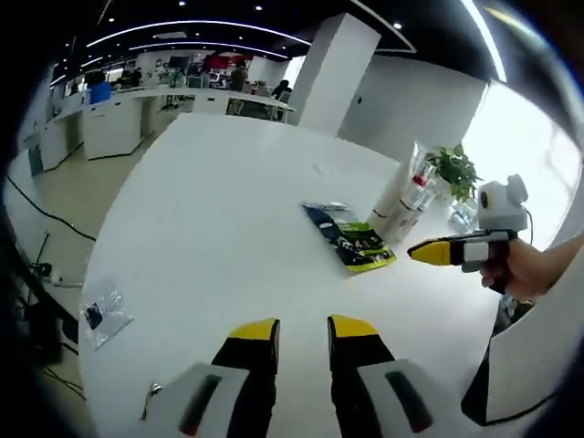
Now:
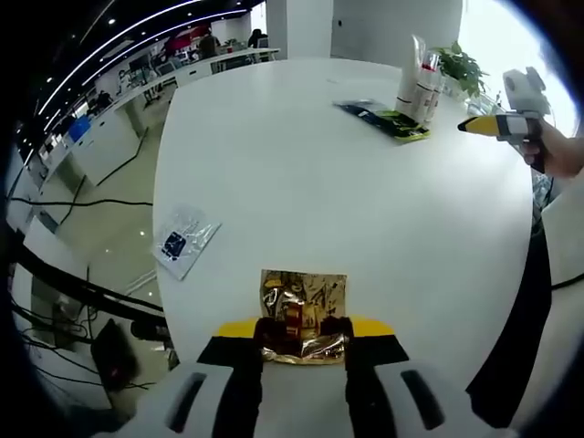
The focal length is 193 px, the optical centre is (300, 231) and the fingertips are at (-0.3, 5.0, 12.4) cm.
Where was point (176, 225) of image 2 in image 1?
[100, 298]
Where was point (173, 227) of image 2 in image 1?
[98, 297]
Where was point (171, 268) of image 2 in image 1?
[89, 335]
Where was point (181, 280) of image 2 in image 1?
[95, 350]
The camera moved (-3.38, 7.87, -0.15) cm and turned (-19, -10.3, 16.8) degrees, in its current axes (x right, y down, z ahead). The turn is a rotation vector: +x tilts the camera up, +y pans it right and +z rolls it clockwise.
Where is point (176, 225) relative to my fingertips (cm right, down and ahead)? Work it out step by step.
Same point in image 1: (100, 298)
Lens distortion: too large to triangulate
Depth by eye ≈ 16.1 cm
Right of the camera ≈ -12.2 cm
Down from the camera ≈ -0.6 cm
Offset = (right, down, depth) − fingertips = (-12.2, -0.6, 16.1) − (-0.3, 5.0, 12.4) = (-11.9, -5.6, 3.7) cm
Would the fingertips close on that exact spot? no
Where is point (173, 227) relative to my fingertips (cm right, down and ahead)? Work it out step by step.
Same point in image 1: (98, 297)
Lens distortion: too large to triangulate
Depth by eye ≈ 16.0 cm
Right of the camera ≈ -12.5 cm
Down from the camera ≈ -0.4 cm
Offset = (right, down, depth) − fingertips = (-12.5, -0.4, 16.0) − (-0.3, 5.0, 12.4) = (-12.2, -5.4, 3.6) cm
Would the fingertips close on that exact spot? no
